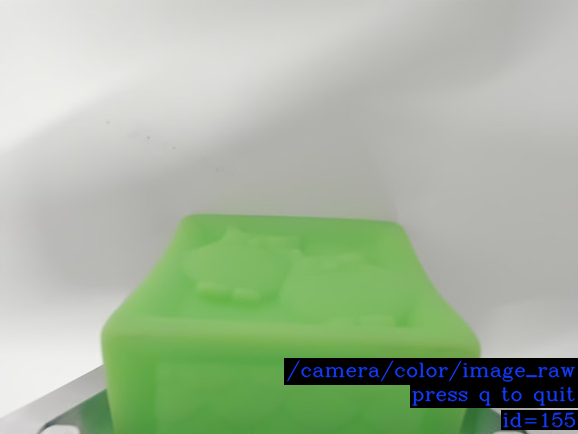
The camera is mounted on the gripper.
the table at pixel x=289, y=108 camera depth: 104 millimetres
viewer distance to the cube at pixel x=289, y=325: 70 millimetres
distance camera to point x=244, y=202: 111 millimetres
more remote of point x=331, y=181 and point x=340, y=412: point x=331, y=181
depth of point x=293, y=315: 75 millimetres
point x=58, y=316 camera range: 120 millimetres
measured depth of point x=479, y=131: 105 millimetres
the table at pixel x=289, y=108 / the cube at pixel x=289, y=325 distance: 53 millimetres
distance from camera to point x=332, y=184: 109 millimetres
